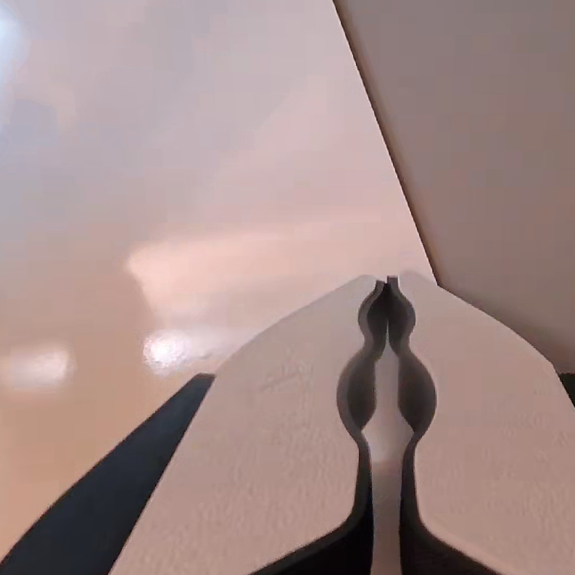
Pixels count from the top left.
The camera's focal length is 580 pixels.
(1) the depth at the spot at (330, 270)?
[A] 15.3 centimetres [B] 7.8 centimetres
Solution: A
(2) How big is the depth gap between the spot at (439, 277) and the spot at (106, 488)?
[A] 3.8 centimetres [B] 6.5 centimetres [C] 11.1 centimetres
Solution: B
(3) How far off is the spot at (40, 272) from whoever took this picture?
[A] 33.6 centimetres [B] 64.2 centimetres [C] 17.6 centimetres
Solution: C
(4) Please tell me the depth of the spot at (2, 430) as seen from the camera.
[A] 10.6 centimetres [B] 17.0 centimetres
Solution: B
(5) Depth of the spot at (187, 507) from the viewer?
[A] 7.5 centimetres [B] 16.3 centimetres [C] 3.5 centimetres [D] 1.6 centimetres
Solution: A
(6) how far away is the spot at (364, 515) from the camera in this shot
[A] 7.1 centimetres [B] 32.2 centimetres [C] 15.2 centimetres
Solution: A
